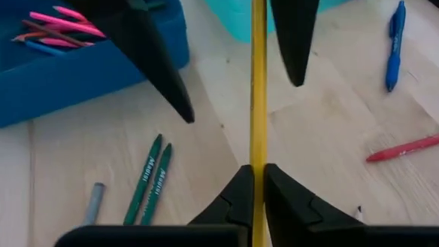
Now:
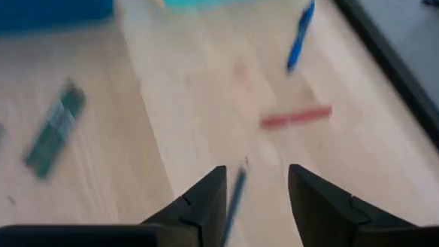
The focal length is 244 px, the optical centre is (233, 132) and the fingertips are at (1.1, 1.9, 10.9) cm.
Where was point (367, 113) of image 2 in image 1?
out of view
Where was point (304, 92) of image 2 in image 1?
[418, 115]
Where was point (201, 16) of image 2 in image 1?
[277, 43]
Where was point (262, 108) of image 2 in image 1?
[366, 141]
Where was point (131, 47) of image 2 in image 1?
[210, 89]
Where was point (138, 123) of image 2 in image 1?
[227, 170]
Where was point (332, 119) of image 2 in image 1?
out of view
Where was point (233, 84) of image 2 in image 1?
[324, 117]
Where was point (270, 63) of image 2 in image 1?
[364, 84]
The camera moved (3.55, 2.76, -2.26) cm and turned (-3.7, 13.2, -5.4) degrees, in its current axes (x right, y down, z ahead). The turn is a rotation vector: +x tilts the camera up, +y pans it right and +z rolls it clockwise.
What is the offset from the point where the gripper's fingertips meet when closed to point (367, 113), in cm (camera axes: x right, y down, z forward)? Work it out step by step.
Match in image 1: out of view, so can't triangulate
Estimated depth ≈ 29.3 cm
Right of the camera ≈ 16.3 cm
Down from the camera ≈ -2.3 cm
Offset = (right, down, depth) - fingertips = (16.3, -2.3, 29.3) - (1.1, 1.9, 10.9) = (15.2, -4.2, 18.4) cm
Would the fingertips close on that exact spot? no
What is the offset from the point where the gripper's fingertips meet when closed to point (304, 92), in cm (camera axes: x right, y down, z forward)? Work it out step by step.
Match in image 1: (418, 115)
Lens distortion: small
With the camera's turn undone = (418, 115) rotated by (3.7, -13.2, 5.4) degrees = (343, 115)
Disparity in x = 343 - 304 = 39 px
Pixels from centre = 343 - 233 = 110 px
Depth = (focal length * move right - pixels from centre * move ahead) / disparity = (244 * 3.55 - 110 * (-2.26)) / 39 = (866.2 - (-248.6)) / 39 = 1114.8 / 39 = 28.6 cm
Right of the camera ≈ 8.5 cm
Down from the camera ≈ -4.8 cm
Offset = (right, down, depth) - fingertips = (8.5, -4.8, 28.6) - (1.1, 1.9, 10.9) = (7.4, -6.7, 17.7) cm
Would the fingertips close on that exact spot? no
